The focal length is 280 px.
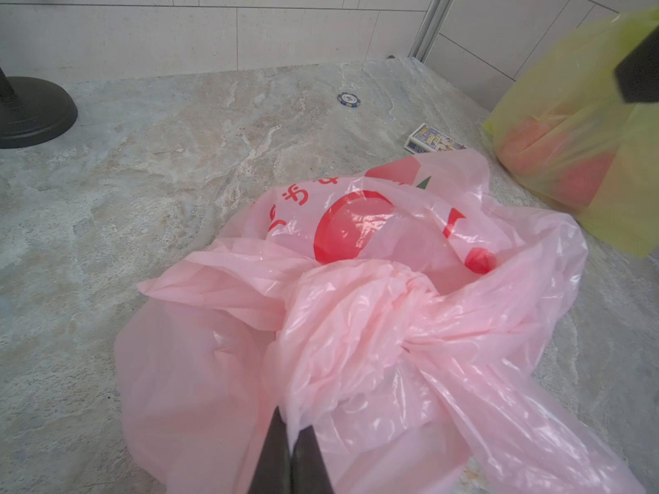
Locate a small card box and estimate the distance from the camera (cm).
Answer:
(430, 139), 46.0 cm

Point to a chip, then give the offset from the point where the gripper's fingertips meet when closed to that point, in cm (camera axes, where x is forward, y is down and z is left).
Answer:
(349,98), offset (38.7, -28.5, -4.1)

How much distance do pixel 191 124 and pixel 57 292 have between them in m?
0.241

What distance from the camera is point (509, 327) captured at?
13.3cm

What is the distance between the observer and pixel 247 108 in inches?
15.47

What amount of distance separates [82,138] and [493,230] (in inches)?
15.67

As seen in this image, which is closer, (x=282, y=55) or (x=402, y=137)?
(x=402, y=137)

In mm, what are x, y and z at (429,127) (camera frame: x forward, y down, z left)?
(481, -180, -158)

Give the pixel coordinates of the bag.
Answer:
[209, 385]

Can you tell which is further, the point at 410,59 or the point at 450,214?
the point at 410,59

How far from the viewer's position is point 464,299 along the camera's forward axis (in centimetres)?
12.6

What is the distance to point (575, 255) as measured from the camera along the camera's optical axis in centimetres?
16.7

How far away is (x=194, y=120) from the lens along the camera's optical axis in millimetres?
349

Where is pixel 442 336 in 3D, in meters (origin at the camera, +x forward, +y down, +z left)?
(0.122, 0.035, -0.046)

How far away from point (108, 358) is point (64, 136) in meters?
0.254

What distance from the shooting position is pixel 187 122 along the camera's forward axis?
1.124ft

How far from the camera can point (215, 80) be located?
0.415 meters

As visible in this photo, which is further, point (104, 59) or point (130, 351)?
point (104, 59)

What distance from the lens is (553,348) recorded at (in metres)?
0.293

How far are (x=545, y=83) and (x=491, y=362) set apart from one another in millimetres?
447
